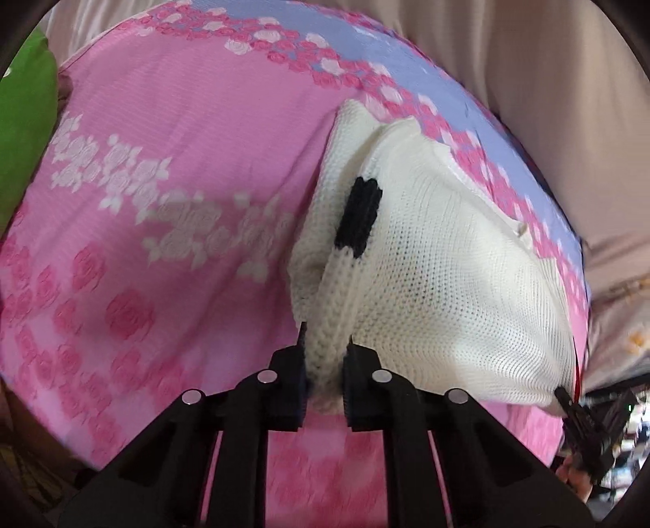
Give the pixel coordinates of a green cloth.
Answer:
(24,121)

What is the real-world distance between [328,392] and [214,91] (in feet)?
0.84

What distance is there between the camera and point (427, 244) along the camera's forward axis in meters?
0.20

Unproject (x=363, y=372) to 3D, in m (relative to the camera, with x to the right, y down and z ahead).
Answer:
(0.014, 0.038, 0.082)

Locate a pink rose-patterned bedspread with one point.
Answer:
[162, 202]

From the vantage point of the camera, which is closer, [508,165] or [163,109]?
[163,109]

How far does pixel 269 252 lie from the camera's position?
168 millimetres

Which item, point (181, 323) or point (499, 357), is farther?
point (499, 357)

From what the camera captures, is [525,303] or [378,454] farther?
[525,303]

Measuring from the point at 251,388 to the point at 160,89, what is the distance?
0.878ft

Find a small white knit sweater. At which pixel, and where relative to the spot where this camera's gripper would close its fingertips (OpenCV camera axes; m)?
(447, 276), offset (0.105, -0.026, 0.065)

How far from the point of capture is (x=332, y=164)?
0.19 m

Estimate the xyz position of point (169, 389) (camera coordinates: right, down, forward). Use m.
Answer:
(-0.100, 0.080, 0.125)

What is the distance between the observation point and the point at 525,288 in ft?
0.82

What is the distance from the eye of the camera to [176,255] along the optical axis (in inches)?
5.81

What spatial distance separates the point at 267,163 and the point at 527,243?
0.40 metres

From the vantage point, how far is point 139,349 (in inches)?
4.89

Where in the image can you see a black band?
[361,215]

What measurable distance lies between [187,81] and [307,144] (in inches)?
5.87

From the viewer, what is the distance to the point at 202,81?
0.579 feet

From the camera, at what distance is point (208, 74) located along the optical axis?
18.0 cm
